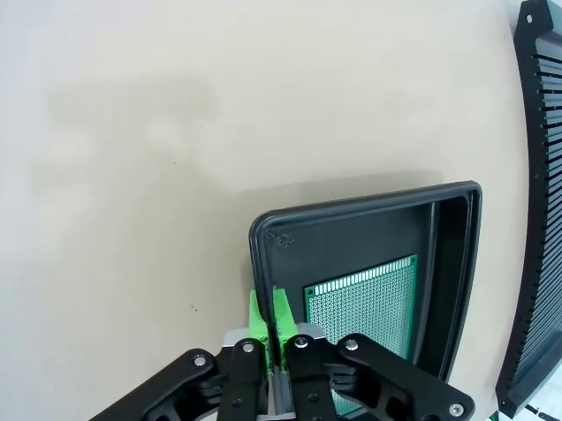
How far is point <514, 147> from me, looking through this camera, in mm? 216 millimetres
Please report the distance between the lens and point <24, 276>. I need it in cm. 11.4 centimetres
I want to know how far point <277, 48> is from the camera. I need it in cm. 13.8 centimetres
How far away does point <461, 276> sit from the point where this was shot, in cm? 16.4 centimetres
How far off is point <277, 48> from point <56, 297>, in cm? 15.9 centimetres
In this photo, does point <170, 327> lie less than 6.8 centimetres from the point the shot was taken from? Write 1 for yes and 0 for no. 0
